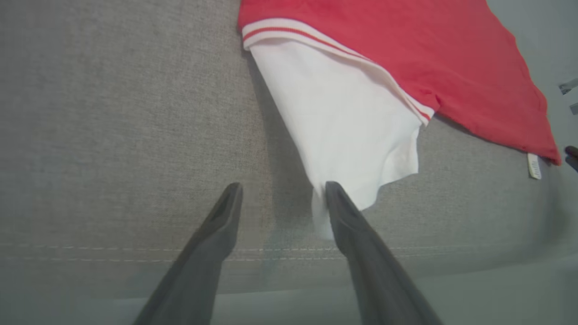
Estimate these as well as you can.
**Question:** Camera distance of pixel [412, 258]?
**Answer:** About 0.183 m.

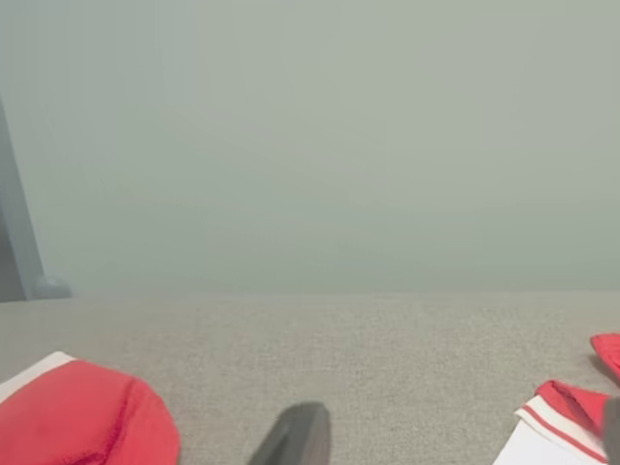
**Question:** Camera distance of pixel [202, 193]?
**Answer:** About 0.820 m.

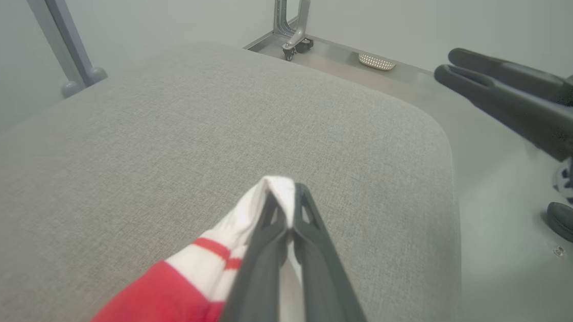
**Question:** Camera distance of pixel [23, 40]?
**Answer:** About 0.457 m.

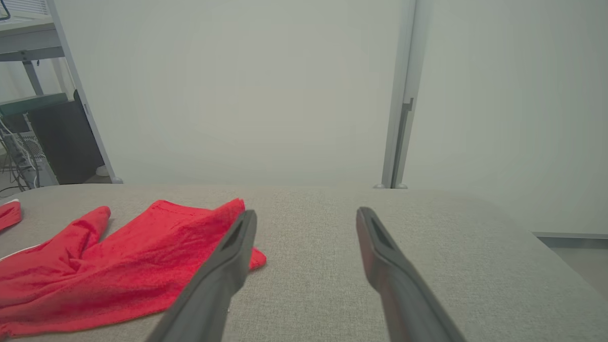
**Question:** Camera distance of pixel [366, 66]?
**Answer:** About 0.692 m.

